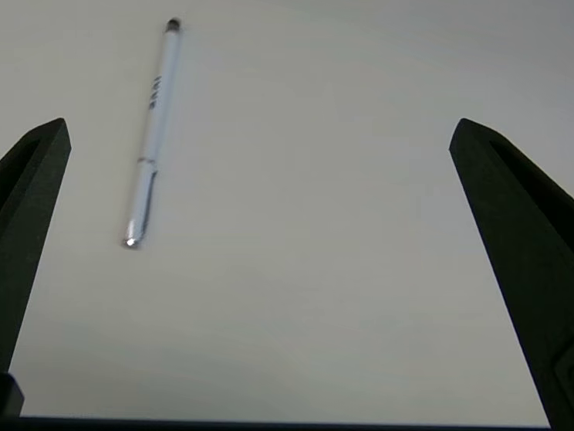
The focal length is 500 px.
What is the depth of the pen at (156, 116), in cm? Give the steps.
True span ≈ 16.8 cm
Opposite edges: (132, 248), (174, 19)
Span in pixels = √((174 - 132)² + (248 - 19)²) = 233 px
Distance = focal length × true span / span in pixels = 500 × 16.8 / 233 = 36.1 cm
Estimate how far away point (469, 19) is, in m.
0.383
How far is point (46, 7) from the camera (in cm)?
37.2
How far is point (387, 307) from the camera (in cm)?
31.0
